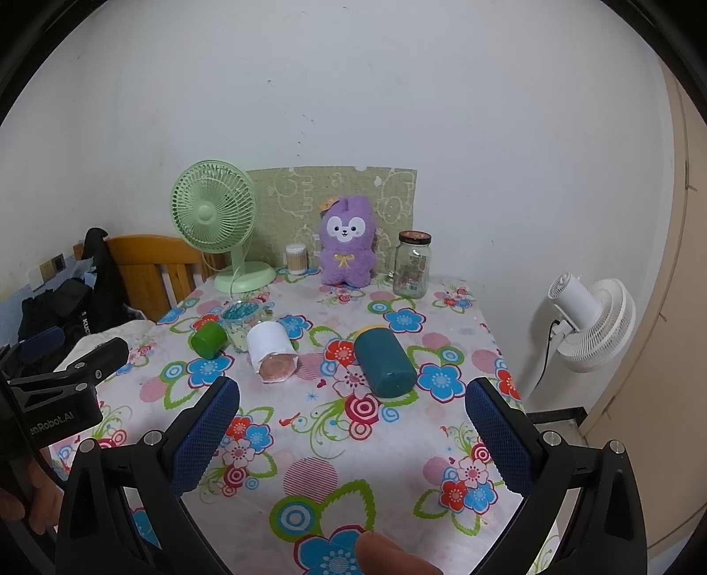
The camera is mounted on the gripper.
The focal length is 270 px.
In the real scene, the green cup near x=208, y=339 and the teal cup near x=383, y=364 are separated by 11 inches, point to point.
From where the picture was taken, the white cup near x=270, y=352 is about 14 inches away.
